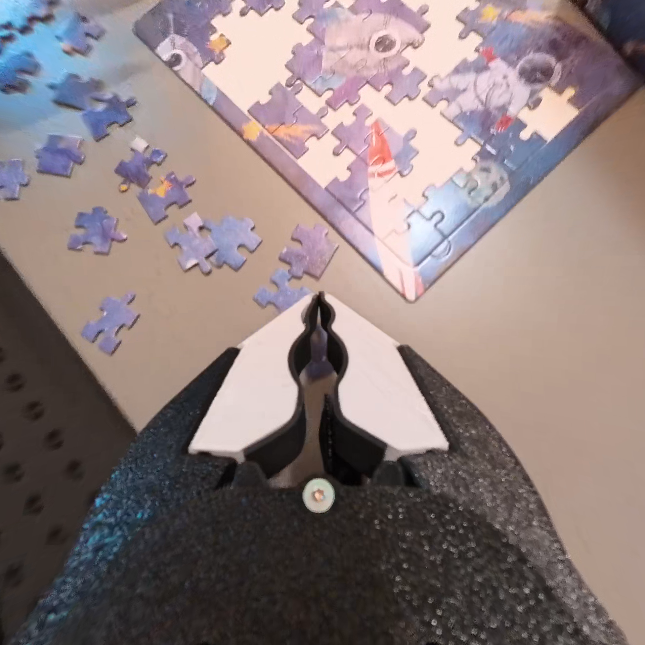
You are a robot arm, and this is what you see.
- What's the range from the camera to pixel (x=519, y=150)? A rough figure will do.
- 18 cm
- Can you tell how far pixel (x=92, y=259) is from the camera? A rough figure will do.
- 19 cm
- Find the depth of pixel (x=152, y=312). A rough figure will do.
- 18 cm
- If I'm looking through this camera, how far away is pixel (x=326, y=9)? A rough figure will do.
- 20 cm
